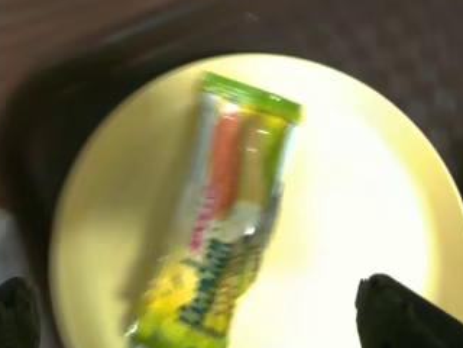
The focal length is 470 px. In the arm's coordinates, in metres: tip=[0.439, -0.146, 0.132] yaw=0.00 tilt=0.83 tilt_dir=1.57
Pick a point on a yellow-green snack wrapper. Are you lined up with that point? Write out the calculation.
Yellow-green snack wrapper: at (227, 206)
Going straight down, the gripper lands at: (190, 310)
Offset right in the picture: about 0.017 m
Offset up in the picture: about 0.048 m
Picture right, in the arm's axes = (cos(yaw), sin(yaw)) = (cos(0.00), sin(0.00)) = (1.000, 0.000)
Picture up, in the arm's axes = (-sin(yaw), cos(yaw)) = (0.000, 1.000)
Move = offset right * picture right + offset up * picture up = 0.017 * (1.000, 0.000) + 0.048 * (0.000, 1.000) = (0.017, 0.048) m
Goal = tip + move = (0.439, -0.146) + (0.017, 0.048) = (0.456, -0.098) m
Distance to move = sqrt(0.017^2 + 0.048^2) = 0.051 m
Lined up (within 0.02 m)? 0.051 >= 0.02, so no
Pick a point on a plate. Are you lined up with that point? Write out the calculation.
Plate: at (372, 219)
Going straight down, the gripper lands at: (190, 310)
Offset right in the picture: about 0.089 m
Offset up in the picture: about 0.042 m
Picture right, in the arm's axes = (cos(yaw), sin(yaw)) = (cos(0.00), sin(0.00)) = (1.000, 0.000)
Picture up, in the arm's axes = (-sin(yaw), cos(yaw)) = (0.000, 1.000)
Move = offset right * picture right + offset up * picture up = 0.089 * (1.000, 0.000) + 0.042 * (0.000, 1.000) = (0.089, 0.042) m
Goal = tip + move = (0.439, -0.146) + (0.089, 0.042) = (0.528, -0.104) m
Distance to move = sqrt(0.089^2 + 0.042^2) = 0.098 m
Lined up (within 0.02 m)? 0.098 >= 0.02, so no
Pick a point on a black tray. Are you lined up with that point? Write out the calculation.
Black tray: at (401, 7)
Going straight down, the gripper lands at: (190, 310)
Offset right in the picture: about 0.123 m
Offset up in the picture: about 0.167 m
Picture right, in the arm's axes = (cos(yaw), sin(yaw)) = (cos(0.00), sin(0.00)) = (1.000, 0.000)
Picture up, in the arm's axes = (-sin(yaw), cos(yaw)) = (0.000, 1.000)
Move = offset right * picture right + offset up * picture up = 0.123 * (1.000, 0.000) + 0.167 * (0.000, 1.000) = (0.123, 0.167) m
Goal = tip + move = (0.439, -0.146) + (0.123, 0.167) = (0.562, 0.021) m
Distance to move = sqrt(0.123^2 + 0.167^2) = 0.207 m
Lined up (within 0.02 m)? 0.207 >= 0.02, so no
